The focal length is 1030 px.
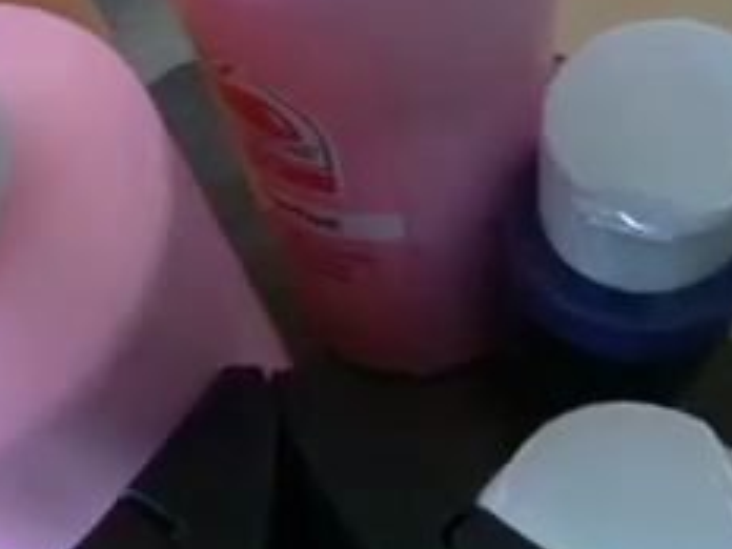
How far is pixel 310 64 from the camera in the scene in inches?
4.42

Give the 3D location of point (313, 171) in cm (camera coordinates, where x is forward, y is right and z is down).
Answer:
(13.3, -0.7, -1.3)

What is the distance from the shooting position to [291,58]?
0.111 metres

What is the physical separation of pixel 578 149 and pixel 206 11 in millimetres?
45

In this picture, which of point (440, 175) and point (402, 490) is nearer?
point (402, 490)

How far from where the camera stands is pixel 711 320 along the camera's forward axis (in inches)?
5.30

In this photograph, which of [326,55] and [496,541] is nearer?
[496,541]

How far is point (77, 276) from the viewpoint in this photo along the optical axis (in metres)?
0.079

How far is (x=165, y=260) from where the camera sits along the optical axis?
0.084 m

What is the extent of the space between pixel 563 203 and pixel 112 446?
6.2cm

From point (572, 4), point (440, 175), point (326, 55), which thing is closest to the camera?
point (326, 55)

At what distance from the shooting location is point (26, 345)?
0.256 ft

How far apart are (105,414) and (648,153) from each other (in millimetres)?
68

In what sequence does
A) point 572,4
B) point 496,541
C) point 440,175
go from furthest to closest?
point 572,4 > point 440,175 > point 496,541

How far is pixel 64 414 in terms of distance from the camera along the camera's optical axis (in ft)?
0.264

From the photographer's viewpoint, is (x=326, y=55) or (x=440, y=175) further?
(x=440, y=175)

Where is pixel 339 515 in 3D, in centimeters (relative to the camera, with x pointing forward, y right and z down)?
(7.4, -0.2, 1.7)

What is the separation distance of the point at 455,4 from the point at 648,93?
1.08 inches

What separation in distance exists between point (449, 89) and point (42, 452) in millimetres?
64

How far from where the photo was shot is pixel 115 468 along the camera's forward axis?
92 mm

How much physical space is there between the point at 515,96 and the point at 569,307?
0.089 ft

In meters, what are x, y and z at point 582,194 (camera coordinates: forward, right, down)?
(0.120, 0.023, -0.009)

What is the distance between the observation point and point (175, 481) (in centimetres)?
7.7
